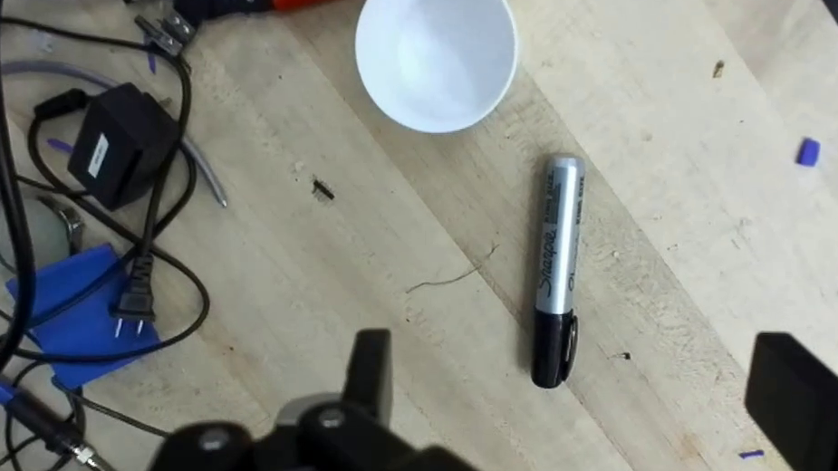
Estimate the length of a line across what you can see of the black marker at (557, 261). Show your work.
Real size ≈ 13.8 cm
Opposite edges: (552, 388), (562, 155)
Size in the image = √((562 - 552)² + (388 - 155)²) = 233 px
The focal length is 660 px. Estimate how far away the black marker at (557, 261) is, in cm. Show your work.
Depth = focal length × real size / size in the image = 660 × 13.8 / 233 = 39.1 cm
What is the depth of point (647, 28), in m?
0.35
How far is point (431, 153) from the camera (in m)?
0.39
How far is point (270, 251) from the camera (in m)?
0.43
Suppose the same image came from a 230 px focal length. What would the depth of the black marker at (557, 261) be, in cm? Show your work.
Depth = focal length × real size / size in the image = 230 × 13.8 / 233 = 13.6 cm
